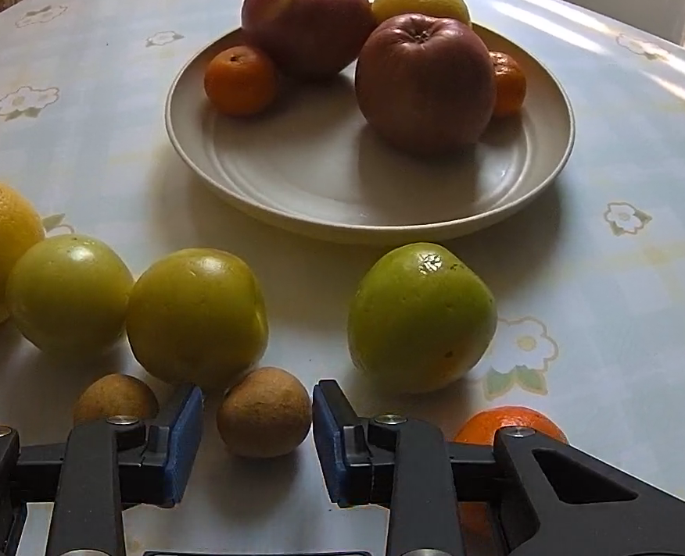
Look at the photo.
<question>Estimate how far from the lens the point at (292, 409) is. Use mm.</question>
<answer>148 mm.</answer>
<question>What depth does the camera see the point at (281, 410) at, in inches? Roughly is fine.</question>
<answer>6 in.</answer>
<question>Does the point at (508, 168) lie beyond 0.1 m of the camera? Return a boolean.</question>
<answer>True</answer>
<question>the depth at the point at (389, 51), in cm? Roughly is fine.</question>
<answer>24 cm.</answer>
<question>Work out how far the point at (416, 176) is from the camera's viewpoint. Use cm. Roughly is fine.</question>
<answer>26 cm.</answer>
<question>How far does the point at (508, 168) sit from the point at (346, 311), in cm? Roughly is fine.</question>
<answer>11 cm.</answer>
